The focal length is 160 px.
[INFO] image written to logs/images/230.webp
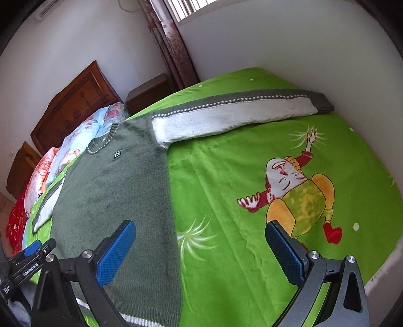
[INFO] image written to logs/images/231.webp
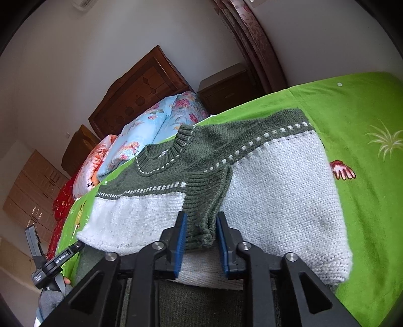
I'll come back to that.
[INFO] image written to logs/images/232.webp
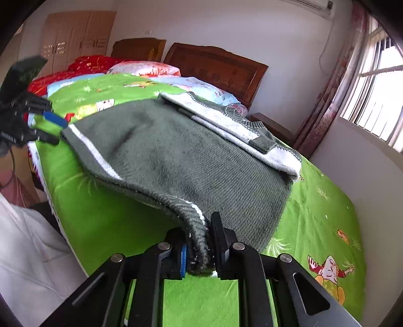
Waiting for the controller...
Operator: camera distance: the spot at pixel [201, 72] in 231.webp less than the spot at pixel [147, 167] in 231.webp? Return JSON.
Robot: {"estimate": false}
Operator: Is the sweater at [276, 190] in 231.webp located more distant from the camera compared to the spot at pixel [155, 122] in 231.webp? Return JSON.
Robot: {"estimate": false}
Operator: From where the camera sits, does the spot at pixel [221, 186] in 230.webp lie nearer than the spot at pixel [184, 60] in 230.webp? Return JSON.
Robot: {"estimate": true}
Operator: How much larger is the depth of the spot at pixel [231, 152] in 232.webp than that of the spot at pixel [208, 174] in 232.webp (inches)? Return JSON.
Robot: {"estimate_in": 2.5}
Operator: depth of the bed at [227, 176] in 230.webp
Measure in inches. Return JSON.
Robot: {"estimate_in": 8.8}
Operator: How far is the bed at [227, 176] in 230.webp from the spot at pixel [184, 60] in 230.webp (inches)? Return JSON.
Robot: {"estimate_in": 54.4}
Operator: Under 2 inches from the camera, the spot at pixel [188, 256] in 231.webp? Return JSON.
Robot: {"estimate": false}
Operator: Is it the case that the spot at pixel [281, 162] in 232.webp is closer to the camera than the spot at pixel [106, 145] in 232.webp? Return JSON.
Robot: {"estimate": false}
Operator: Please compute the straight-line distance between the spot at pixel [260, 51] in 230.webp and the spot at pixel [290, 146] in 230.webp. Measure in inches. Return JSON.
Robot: {"estimate_in": 14.4}
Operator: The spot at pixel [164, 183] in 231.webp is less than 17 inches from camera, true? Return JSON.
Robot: {"estimate": true}
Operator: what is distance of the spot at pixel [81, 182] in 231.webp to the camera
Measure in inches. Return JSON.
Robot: {"estimate_in": 41.0}
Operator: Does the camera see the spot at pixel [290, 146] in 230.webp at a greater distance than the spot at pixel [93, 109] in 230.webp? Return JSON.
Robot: {"estimate": false}
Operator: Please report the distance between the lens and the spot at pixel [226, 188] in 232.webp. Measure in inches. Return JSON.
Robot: {"estimate_in": 7.6}
